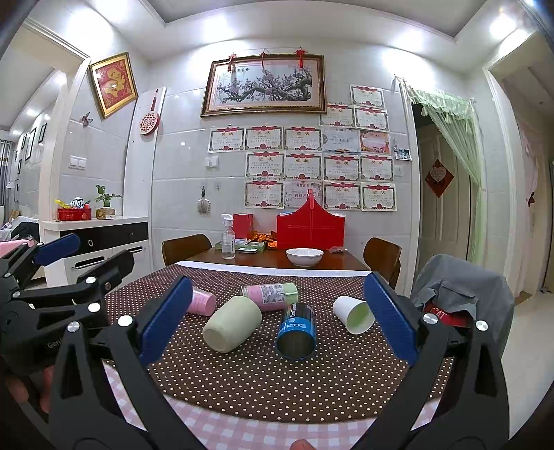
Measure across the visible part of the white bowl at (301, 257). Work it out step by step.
Actual size ≈ 14.6 cm
Edge pixels: (287, 257), (321, 257)
Apparent size = 321 - 287 = 34 px
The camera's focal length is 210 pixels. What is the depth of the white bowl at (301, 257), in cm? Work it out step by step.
Distance from the camera = focal length × actual size / apparent size = 210 × 14.6 / 34 = 90.2 cm
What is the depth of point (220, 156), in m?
1.521
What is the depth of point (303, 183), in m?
1.475
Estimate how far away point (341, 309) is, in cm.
40.6
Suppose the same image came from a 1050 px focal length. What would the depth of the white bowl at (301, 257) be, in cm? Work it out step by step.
Distance from the camera = focal length × actual size / apparent size = 1050 × 14.6 / 34 = 450.9 cm
